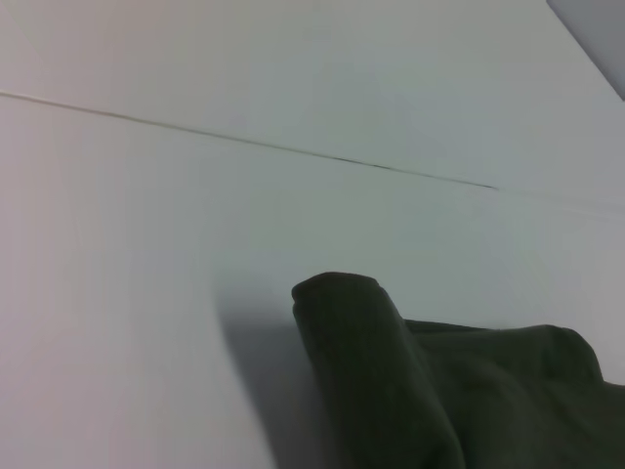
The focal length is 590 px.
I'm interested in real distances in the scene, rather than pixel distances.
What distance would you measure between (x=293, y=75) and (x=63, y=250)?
224 millimetres

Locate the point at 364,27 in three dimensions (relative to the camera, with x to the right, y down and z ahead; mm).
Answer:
(51, -182, 516)

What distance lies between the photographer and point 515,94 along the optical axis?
0.622 m

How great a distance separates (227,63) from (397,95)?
160 mm

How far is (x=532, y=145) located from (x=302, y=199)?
0.327m

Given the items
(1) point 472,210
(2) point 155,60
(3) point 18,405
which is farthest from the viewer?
(1) point 472,210

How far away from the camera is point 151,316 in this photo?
0.768 feet

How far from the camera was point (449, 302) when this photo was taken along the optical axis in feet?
1.132

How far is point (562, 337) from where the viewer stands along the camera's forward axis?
333 millimetres

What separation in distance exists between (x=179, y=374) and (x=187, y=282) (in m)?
0.043

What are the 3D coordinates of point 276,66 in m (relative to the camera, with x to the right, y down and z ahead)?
(-0.019, -0.115, 0.399)

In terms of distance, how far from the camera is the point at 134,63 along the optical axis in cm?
32.2

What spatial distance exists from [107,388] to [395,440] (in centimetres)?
10.5

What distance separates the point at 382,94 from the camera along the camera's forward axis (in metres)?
0.459

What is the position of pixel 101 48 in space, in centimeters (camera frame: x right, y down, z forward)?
(-10.7, -10.0, 31.5)

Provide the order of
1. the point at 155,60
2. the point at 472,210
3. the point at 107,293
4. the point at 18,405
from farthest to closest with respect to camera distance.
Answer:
the point at 472,210 → the point at 155,60 → the point at 107,293 → the point at 18,405

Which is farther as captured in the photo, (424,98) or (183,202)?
(424,98)

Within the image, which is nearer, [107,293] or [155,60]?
[107,293]

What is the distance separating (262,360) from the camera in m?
0.249

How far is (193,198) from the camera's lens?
28.4 centimetres

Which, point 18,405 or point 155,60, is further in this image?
point 155,60

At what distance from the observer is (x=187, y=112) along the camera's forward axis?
1.049 feet

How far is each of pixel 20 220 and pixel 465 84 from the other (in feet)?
1.460
